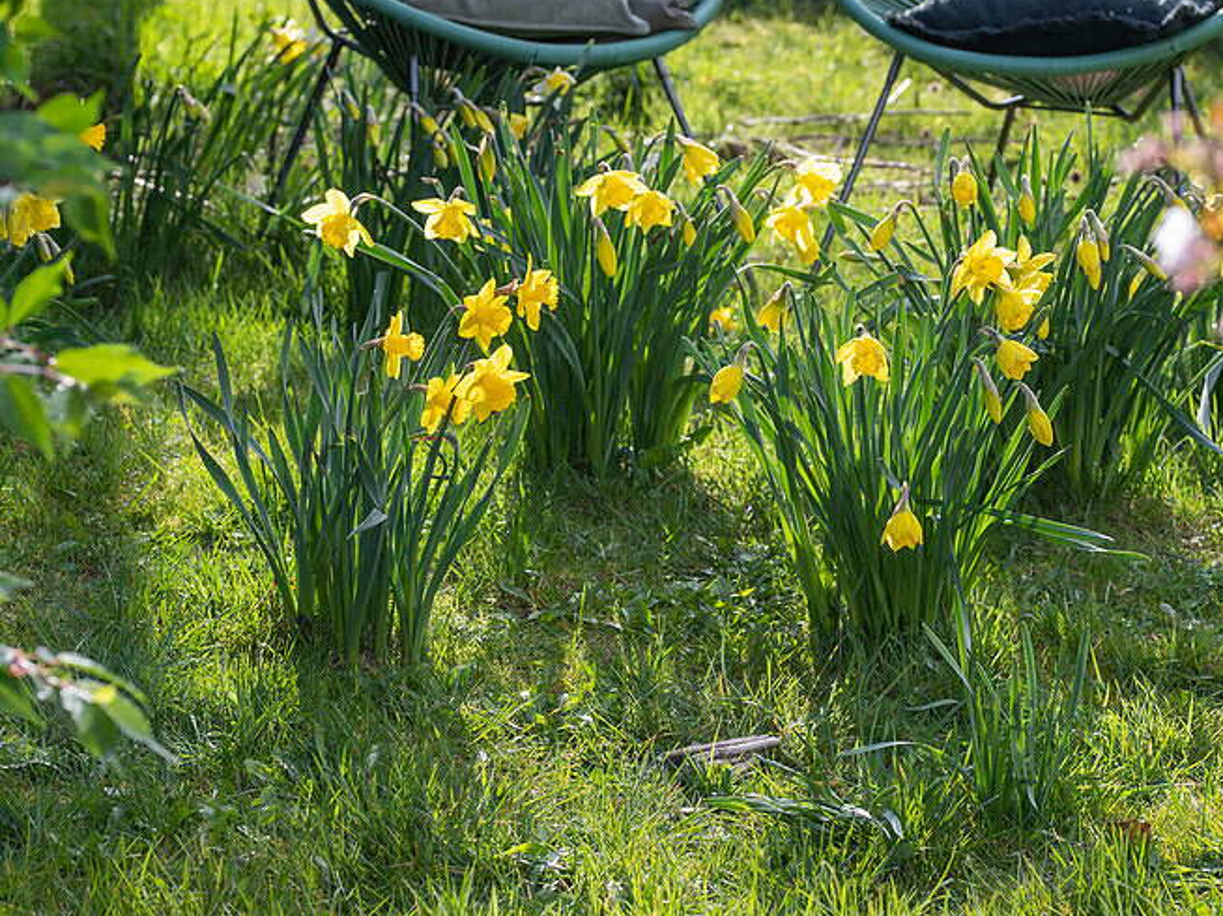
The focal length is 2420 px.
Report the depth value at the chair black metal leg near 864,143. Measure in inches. 130.4 inches
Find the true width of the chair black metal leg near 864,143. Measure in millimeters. 13 millimeters
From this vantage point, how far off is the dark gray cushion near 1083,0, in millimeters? 3186 millimeters
